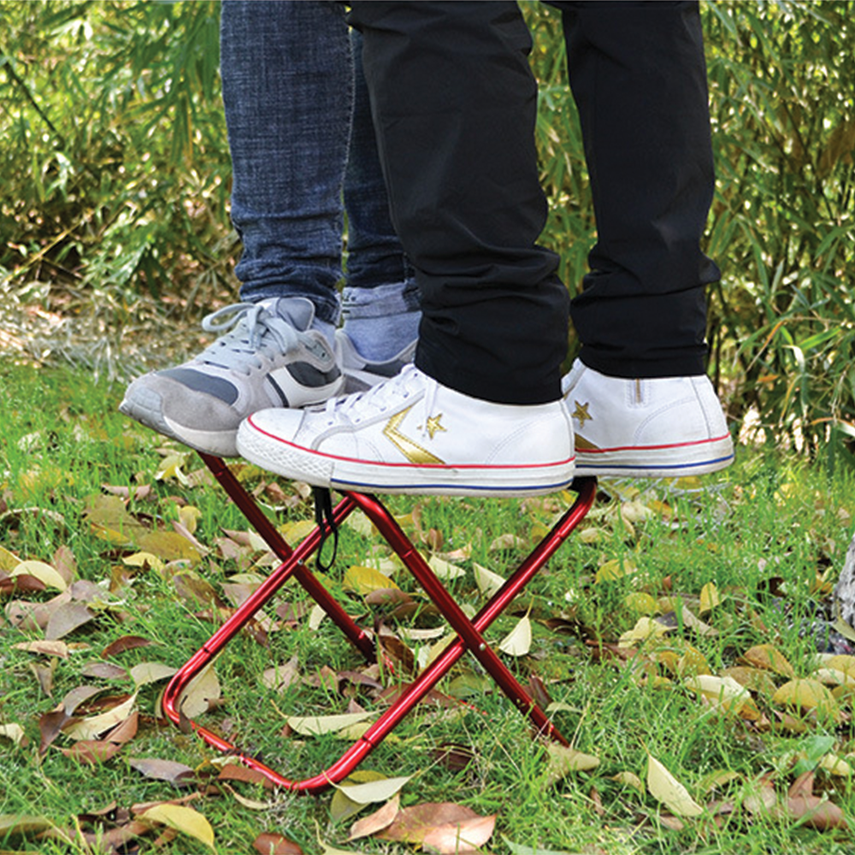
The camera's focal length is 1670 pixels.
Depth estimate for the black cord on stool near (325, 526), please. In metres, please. approximately 1.452 m
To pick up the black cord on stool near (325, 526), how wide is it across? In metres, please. approximately 0.016 m
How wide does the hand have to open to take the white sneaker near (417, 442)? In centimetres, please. approximately 10.0 cm
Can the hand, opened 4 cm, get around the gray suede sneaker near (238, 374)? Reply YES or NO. NO
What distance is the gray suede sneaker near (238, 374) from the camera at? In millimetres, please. approximately 1451 mm
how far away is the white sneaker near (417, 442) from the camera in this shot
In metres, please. approximately 1.355 m
